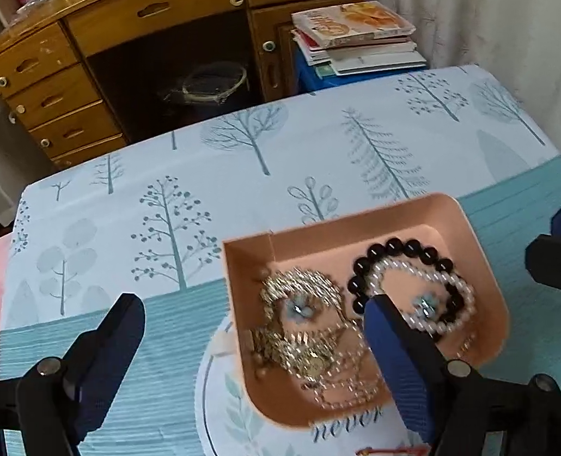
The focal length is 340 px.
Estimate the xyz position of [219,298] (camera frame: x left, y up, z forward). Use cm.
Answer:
(4.8, -5.7, 26.0)

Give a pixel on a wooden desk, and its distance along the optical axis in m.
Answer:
(165,5), 0.702 m

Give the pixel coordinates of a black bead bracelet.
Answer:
(404, 248)

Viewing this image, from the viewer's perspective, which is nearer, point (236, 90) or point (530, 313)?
point (530, 313)

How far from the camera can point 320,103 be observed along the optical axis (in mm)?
360

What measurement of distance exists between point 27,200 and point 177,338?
292 mm

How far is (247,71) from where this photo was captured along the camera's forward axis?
1.13 metres

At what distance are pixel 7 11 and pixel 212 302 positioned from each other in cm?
131.1

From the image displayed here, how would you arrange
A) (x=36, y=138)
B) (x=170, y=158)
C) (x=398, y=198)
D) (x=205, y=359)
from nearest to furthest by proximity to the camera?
(x=205, y=359) → (x=398, y=198) → (x=170, y=158) → (x=36, y=138)

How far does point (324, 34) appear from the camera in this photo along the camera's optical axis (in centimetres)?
62.6

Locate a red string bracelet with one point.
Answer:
(410, 455)

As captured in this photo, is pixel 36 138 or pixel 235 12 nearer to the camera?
pixel 235 12

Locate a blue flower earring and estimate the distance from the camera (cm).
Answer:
(297, 310), 23.2 cm

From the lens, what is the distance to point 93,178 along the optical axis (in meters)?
0.34

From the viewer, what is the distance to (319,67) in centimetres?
69.9

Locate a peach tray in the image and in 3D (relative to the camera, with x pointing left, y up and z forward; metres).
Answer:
[464, 222], at (-0.136, 0.002, 0.220)

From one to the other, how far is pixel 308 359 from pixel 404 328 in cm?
14.1

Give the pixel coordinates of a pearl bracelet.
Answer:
(441, 278)

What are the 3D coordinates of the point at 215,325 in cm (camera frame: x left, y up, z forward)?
(4.9, -7.6, 24.8)

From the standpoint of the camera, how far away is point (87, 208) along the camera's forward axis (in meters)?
0.32

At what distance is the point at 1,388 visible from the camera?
57 mm

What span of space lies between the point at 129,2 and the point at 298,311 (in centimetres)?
87.4

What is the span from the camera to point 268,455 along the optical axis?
19.5cm
